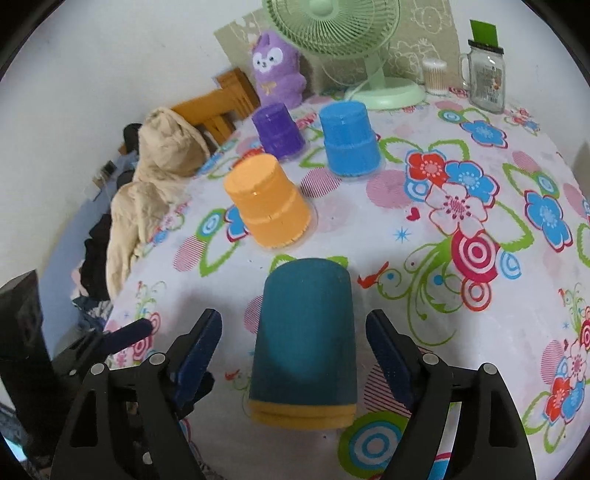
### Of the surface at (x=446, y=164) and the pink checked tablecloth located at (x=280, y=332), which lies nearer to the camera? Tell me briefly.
I don't see a pink checked tablecloth.

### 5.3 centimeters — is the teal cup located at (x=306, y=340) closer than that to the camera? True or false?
False.

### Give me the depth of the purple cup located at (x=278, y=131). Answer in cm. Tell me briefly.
29 centimeters.

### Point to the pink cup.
I can't find the pink cup in this picture.

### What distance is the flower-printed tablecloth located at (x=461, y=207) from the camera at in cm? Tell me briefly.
About 18 centimeters.

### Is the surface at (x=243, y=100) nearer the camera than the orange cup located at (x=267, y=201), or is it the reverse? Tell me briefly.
The orange cup located at (x=267, y=201), I think.

